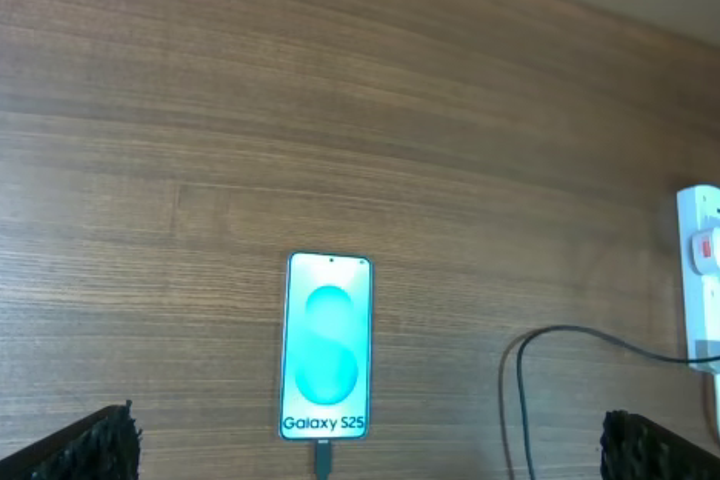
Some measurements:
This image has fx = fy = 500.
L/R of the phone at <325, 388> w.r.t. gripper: Left
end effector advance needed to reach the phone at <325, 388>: 237 millimetres
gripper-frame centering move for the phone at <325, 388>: 42 millimetres left; 191 millimetres down
